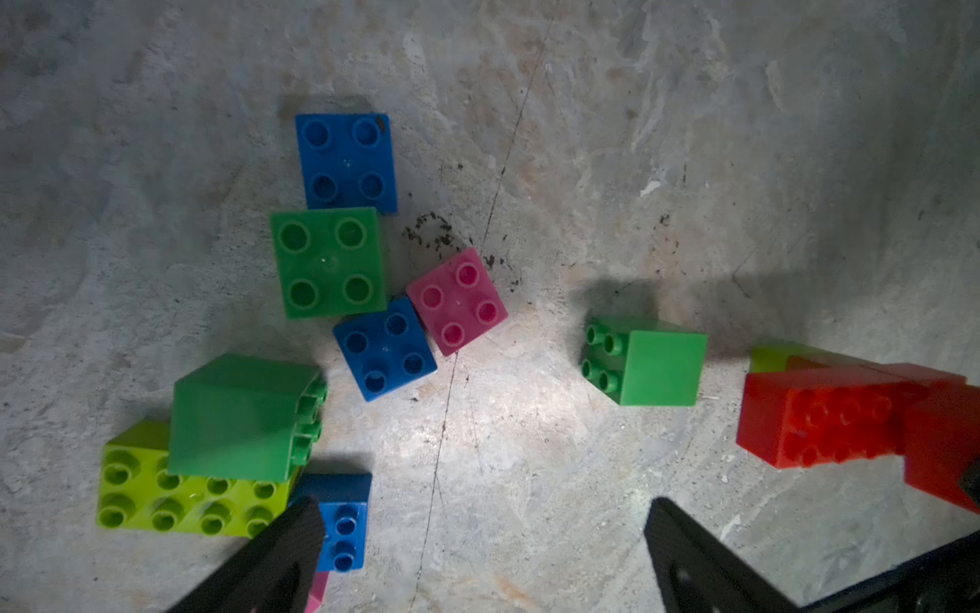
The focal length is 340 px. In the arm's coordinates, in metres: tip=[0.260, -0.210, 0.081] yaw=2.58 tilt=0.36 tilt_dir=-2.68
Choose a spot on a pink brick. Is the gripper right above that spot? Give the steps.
Pink brick: pixel (454, 297)
Where the gripper would land: (454, 395)
Error right in the image ≈ -0.001 m
Error up in the image ≈ 0.048 m
Image right, in the arm's axes = (cos(yaw), sin(yaw)) = (cos(2.58), sin(2.58)) = (-0.846, 0.533)
Image up, in the arm's axes = (-sin(yaw), cos(yaw)) = (-0.533, -0.846)
Move = error right * image right + error up * image up = -0.001 * (-0.846, 0.533) + 0.048 * (-0.533, -0.846) = (-0.025, -0.041) m
New position = tip + move = (0.260, -0.210) + (-0.025, -0.041) = (0.235, -0.251) m
Distance to move = sqrt((-0.025)^2 + (-0.041)^2) = 0.048 m
Lined up (within 0.02 m)? 0.048 >= 0.02, so no
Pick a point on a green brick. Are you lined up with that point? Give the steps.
Green brick: pixel (328, 243)
Where the gripper would land: (454, 395)
Error right in the image ≈ -0.043 m
Error up in the image ≈ 0.068 m
Image right, in the arm's axes = (cos(yaw), sin(yaw)) = (cos(2.58), sin(2.58)) = (-0.846, 0.533)
Image up, in the arm's axes = (-sin(yaw), cos(yaw)) = (-0.533, -0.846)
Move = error right * image right + error up * image up = -0.043 * (-0.846, 0.533) + 0.068 * (-0.533, -0.846) = (0.000, -0.080) m
New position = tip + move = (0.260, -0.210) + (0.000, -0.080) = (0.260, -0.290) m
Distance to move = sqrt(0.000^2 + (-0.080)^2) = 0.080 m
Lined up (within 0.02 m)? 0.080 >= 0.02, so no
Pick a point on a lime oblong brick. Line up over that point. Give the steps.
Lime oblong brick: pixel (148, 499)
Where the gripper would land: (454, 395)
Error right in the image ≈ -0.118 m
Error up in the image ≈ -0.020 m
Image right, in the arm's axes = (cos(yaw), sin(yaw)) = (cos(2.58), sin(2.58)) = (-0.846, 0.533)
Image up, in the arm's axes = (-sin(yaw), cos(yaw)) = (-0.533, -0.846)
Move = error right * image right + error up * image up = -0.118 * (-0.846, 0.533) + (-0.020) * (-0.533, -0.846) = (0.110, -0.046) m
New position = tip + move = (0.260, -0.210) + (0.110, -0.046) = (0.370, -0.256) m
Distance to move = sqrt(0.110^2 + (-0.046)^2) = 0.119 m
Lined up already (within 0.02 m)? 0.119 >= 0.02, so no
